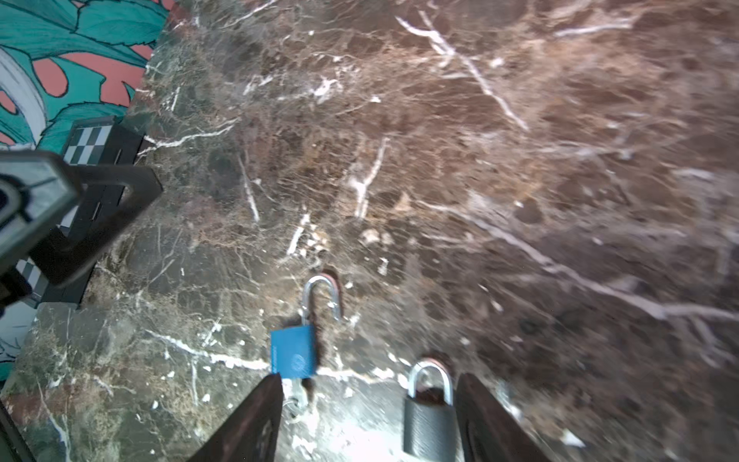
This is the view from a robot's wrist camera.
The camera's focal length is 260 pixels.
the blue padlock seen at <293, 347> camera range = 19.5 cm
gripper line to the small dark padlock seen at <429, 419>, vertical (wrist cam) = 7.1 cm down
the small dark padlock seen at <429, 419> L-R distance from jaws = 3.9 cm right
fingertip plane to the small dark padlock seen at <429, 419> = 3.0 cm
gripper lateral delta to the blue padlock seen at <293, 347> = 5.3 cm left
